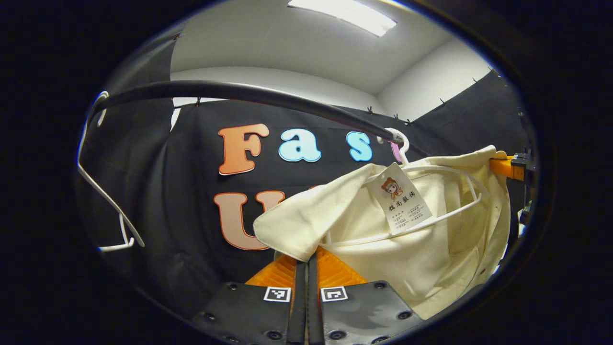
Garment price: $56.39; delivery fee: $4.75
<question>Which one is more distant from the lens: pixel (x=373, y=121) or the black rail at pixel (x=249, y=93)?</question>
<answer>pixel (x=373, y=121)</answer>
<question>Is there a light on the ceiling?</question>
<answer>Yes, a bright light is on the ceiling.</answer>
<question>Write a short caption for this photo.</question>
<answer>A gripper holds a cream garment near a hanging rail, in front of a dark curtain with colourful letters.</answer>
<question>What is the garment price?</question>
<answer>$56.39</answer>
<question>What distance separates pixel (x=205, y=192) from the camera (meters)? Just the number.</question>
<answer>0.624</answer>
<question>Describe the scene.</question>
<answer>A wide-angle view shows a gripper with black and orange parts at the bottom, beside a cream-coloured garment with a tag on a white hanger. A dark rail crosses above it, with another white hanger at the left. Behind are black curtains with large orange and light blue letters, and a pale wall and ceiling.</answer>
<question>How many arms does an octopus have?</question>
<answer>An octopus has eight arms.</answer>
